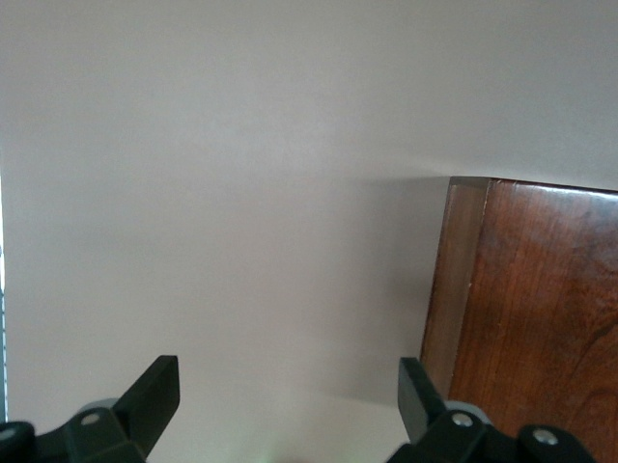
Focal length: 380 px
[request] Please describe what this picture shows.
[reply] Two black gripper fingers are visible at the bottom of the view, in front of a plain pale wall, with a glossy reddish-brown wooden object on the right.
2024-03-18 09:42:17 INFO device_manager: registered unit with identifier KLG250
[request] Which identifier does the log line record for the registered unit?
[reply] The identifier is KLG250.
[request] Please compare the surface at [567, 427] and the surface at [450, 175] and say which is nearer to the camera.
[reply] The surface at [567, 427]
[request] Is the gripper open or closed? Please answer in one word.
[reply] Open
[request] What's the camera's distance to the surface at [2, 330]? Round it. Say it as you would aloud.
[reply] Thirty-one inches
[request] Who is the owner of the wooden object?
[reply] The photo does not reveal who owns it.
